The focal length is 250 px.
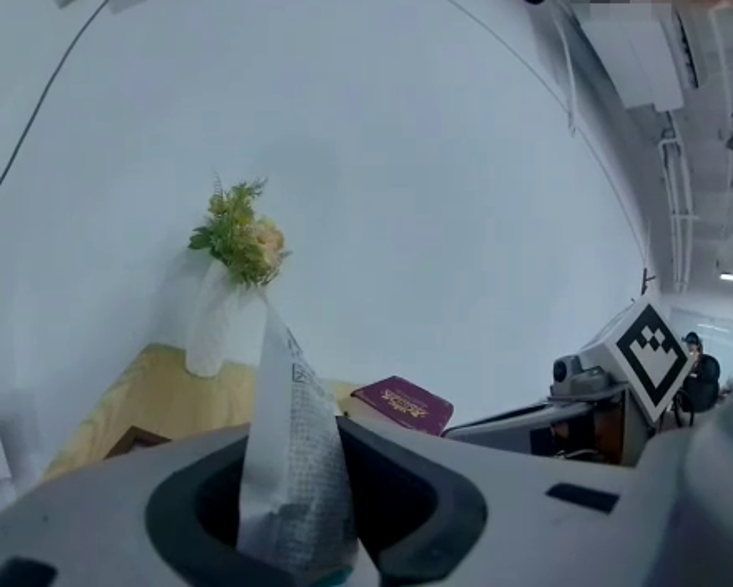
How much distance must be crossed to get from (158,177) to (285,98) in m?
0.312

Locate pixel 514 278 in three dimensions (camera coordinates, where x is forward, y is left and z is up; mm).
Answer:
(830, -505, 51)

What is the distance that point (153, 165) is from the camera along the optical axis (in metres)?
0.336

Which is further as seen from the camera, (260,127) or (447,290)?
(447,290)

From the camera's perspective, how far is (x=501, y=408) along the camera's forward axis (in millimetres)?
902

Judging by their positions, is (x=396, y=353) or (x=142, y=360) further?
(x=396, y=353)

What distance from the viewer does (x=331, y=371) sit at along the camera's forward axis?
562mm

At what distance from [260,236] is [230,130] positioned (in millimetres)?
252

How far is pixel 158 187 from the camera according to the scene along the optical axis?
348mm

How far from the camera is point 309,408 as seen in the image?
0.078 metres

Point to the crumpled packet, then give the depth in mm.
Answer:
(285,454), 65 mm

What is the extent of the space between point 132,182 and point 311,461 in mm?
552

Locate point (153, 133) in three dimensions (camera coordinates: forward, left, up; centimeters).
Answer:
(32.5, 39.2, 32.0)

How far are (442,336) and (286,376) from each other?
675 millimetres

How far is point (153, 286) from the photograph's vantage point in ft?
1.196

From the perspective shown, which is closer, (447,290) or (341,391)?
(341,391)

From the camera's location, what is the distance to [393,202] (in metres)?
0.583

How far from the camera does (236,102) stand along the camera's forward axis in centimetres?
39.6
